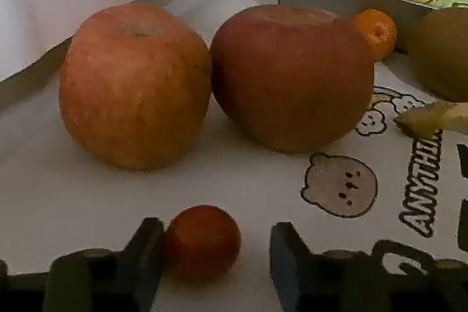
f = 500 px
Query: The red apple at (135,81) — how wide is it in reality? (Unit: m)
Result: Looks like 0.056 metres.
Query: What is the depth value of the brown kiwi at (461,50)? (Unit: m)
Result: Close to 0.249 metres.
